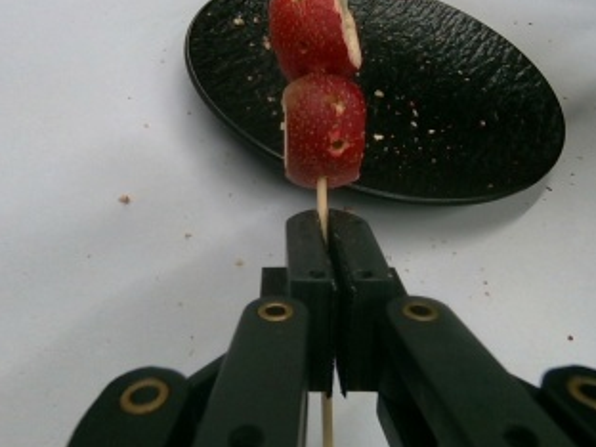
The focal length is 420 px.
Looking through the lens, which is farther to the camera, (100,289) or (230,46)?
(230,46)

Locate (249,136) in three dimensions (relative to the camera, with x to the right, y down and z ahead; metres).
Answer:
(-0.021, -0.037, 0.174)

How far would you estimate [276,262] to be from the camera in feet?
0.544

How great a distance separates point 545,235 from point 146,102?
208 mm

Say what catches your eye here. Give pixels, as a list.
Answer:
- thin wooden skewer (321, 197)

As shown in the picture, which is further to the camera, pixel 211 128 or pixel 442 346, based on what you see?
pixel 211 128

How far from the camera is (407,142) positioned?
0.211 meters

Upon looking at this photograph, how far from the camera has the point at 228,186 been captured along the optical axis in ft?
0.610

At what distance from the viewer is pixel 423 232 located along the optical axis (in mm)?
190

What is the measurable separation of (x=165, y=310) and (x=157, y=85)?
5.23 inches

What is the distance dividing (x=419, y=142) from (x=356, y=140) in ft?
0.432

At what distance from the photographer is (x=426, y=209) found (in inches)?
7.82

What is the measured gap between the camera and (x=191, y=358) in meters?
0.137

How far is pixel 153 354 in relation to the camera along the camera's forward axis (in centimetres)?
13.6

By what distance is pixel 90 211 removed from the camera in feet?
0.541

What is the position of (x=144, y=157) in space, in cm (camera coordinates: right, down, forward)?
(-7.1, -3.0, 18.8)

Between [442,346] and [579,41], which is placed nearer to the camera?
[442,346]

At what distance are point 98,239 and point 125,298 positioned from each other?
2.9 centimetres
